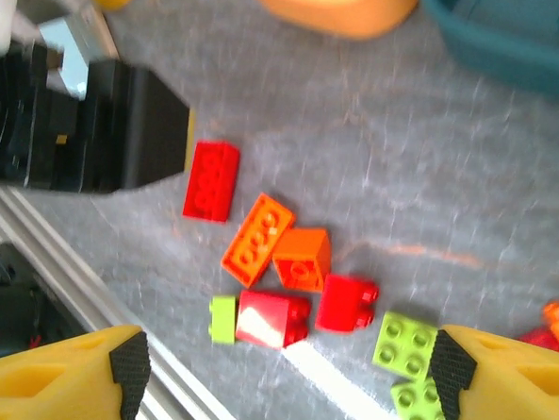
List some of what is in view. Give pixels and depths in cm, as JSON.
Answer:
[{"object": "green brick", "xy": [405, 342], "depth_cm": 21.7}, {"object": "red brick", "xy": [272, 318], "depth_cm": 24.4}]

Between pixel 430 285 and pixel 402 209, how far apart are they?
0.053 meters

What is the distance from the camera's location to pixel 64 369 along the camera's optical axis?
2.73 inches

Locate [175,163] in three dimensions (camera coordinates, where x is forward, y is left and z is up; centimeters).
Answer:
(19.3, 5.4, 2.4)

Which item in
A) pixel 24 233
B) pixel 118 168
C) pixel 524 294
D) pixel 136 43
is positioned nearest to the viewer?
pixel 118 168

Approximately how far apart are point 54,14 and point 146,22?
240 millimetres

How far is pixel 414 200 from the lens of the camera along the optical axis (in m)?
0.245

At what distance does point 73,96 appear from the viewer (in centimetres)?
15.8

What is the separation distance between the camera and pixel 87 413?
0.069 meters

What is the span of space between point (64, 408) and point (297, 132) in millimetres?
253

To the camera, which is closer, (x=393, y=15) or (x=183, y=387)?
(x=393, y=15)

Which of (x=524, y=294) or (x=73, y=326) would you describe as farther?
(x=73, y=326)

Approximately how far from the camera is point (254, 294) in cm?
25.3

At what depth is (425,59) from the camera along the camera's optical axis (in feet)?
0.836

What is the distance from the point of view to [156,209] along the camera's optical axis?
34.6cm

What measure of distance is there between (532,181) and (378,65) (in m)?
0.131

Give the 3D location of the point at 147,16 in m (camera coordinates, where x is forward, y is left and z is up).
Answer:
(0.394, 0.142, 0.208)

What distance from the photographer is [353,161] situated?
268mm
